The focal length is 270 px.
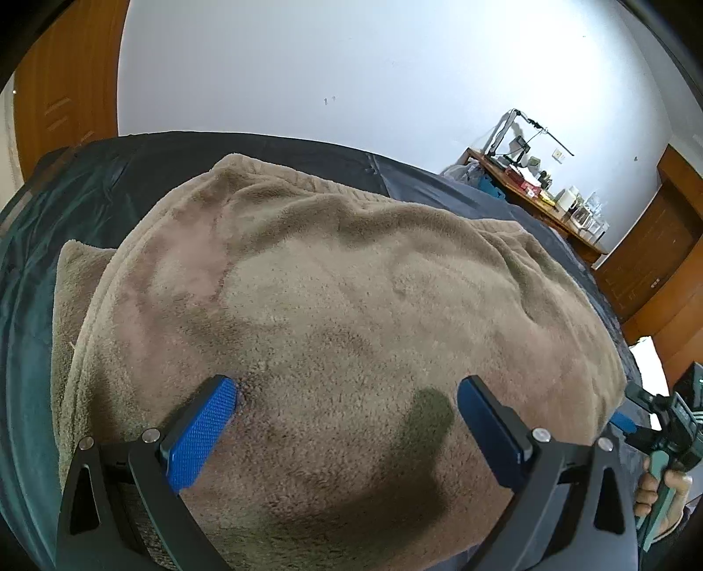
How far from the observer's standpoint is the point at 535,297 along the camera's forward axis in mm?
206

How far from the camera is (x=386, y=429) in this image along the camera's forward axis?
10.1 cm

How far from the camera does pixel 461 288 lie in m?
0.176

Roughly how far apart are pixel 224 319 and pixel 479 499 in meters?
0.144

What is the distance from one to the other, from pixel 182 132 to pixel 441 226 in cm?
38.5

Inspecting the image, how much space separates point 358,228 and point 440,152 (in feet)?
5.274

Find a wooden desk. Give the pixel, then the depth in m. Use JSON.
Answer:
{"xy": [542, 208], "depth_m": 1.242}

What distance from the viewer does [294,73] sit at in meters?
0.983

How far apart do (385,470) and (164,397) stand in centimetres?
9.3

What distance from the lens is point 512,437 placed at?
0.062 meters

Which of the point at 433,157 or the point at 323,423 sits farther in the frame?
the point at 433,157

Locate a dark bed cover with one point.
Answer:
(79, 198)

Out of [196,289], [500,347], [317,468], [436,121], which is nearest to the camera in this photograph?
[317,468]

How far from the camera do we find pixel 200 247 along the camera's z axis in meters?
0.140

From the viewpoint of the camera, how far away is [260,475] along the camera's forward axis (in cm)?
7.7

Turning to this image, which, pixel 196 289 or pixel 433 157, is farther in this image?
pixel 433 157

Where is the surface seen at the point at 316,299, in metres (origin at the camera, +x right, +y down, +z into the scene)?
(-0.016, 0.002, 0.136)

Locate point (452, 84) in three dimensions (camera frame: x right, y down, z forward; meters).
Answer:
(0.581, -1.173, 1.071)

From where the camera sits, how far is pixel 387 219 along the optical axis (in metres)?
0.194

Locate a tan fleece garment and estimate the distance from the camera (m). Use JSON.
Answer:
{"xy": [343, 308], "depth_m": 0.138}
